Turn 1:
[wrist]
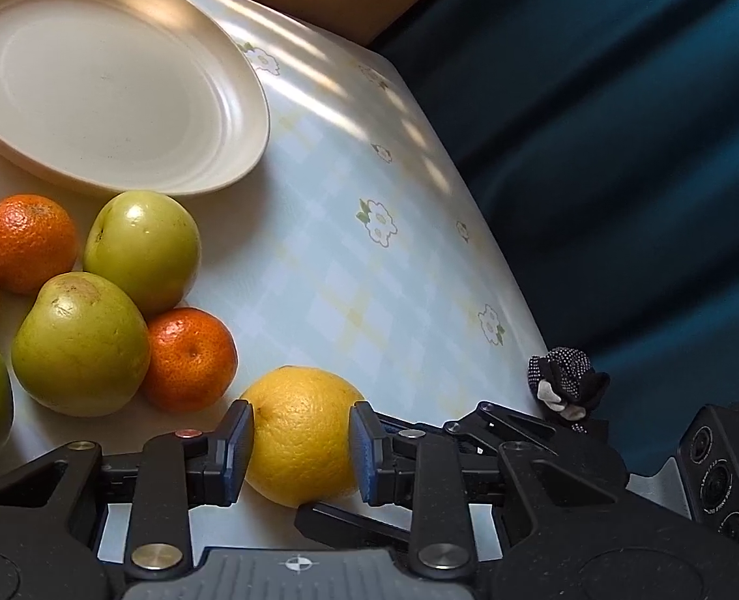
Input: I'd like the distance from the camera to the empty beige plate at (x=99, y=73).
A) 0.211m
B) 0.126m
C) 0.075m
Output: A
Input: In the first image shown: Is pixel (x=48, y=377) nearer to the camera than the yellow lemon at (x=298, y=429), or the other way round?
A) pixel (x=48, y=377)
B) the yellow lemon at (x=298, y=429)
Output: A
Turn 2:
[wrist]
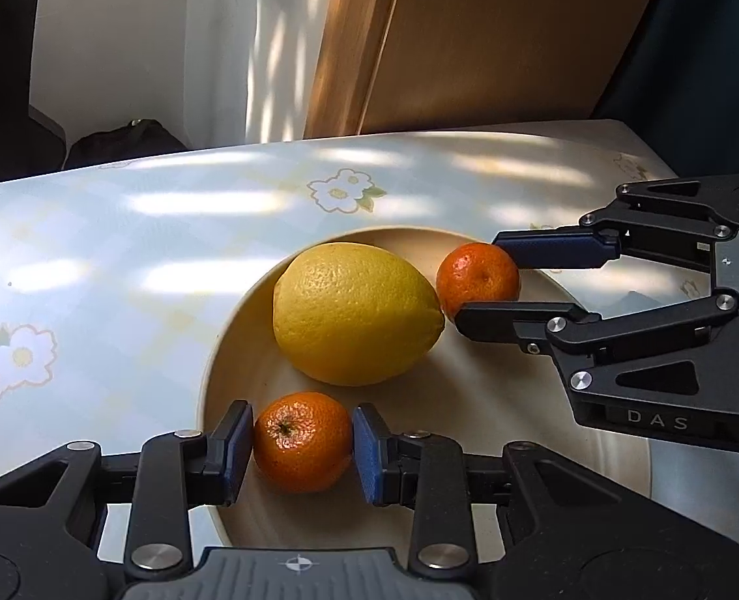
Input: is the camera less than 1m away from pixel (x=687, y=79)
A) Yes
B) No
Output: A
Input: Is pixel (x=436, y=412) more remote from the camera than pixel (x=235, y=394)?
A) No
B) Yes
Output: B
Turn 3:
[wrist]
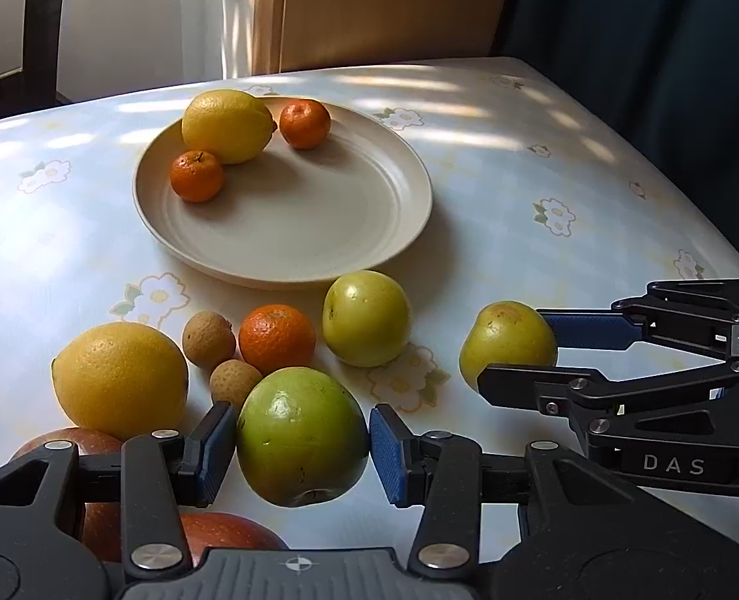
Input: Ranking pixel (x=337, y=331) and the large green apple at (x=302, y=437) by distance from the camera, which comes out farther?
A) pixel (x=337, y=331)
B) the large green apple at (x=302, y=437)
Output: A
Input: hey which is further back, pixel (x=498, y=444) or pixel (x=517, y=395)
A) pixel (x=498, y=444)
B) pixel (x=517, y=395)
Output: A
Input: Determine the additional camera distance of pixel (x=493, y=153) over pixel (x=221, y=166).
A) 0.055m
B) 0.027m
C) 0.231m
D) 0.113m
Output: D
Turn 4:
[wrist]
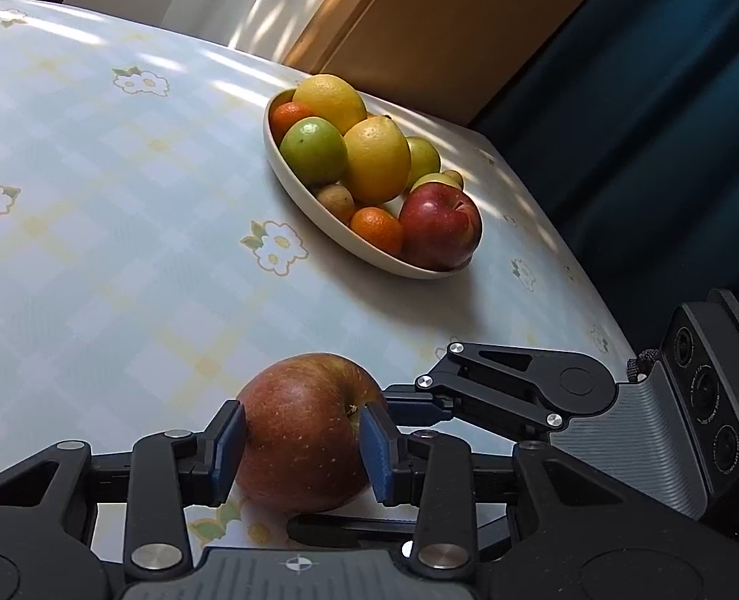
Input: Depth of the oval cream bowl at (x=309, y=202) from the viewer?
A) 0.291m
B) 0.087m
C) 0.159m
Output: A
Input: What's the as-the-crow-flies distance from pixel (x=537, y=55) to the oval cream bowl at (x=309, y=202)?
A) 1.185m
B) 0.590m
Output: B
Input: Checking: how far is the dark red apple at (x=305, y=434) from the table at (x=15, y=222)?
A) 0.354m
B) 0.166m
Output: B
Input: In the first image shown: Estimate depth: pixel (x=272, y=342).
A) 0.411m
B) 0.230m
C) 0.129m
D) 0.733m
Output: B
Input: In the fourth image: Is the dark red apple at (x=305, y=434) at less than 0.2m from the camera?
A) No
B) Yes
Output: B
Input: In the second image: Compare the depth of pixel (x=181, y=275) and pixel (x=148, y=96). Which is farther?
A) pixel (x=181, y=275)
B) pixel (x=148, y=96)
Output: B
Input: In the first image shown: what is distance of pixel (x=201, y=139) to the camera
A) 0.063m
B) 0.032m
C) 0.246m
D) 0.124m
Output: C
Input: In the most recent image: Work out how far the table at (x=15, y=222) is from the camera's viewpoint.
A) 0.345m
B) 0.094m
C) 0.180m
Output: C
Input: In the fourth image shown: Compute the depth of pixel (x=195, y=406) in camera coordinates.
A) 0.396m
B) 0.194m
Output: B
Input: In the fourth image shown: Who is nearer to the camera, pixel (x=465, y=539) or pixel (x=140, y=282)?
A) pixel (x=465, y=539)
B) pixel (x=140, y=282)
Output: A
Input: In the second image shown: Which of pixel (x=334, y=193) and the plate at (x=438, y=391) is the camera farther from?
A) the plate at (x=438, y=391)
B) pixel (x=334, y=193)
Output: B
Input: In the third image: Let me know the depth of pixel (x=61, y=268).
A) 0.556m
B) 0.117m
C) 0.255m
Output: C
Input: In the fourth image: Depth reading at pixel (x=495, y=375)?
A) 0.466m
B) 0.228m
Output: B
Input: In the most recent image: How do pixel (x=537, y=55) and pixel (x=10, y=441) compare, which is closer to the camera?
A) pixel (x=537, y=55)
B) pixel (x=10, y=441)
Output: B
